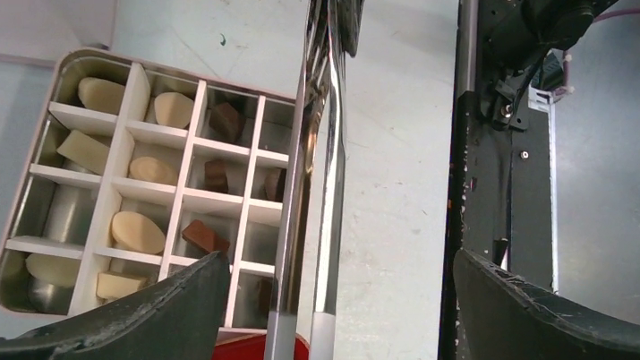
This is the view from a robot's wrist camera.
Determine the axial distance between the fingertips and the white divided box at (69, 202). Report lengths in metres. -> ~0.107 m
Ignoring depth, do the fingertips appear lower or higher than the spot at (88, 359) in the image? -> Higher
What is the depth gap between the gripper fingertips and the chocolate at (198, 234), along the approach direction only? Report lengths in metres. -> ~0.091 m
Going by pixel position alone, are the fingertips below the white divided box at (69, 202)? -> Yes
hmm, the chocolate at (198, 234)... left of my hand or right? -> Left
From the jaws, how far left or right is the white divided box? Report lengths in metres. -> Left by 0.206 m
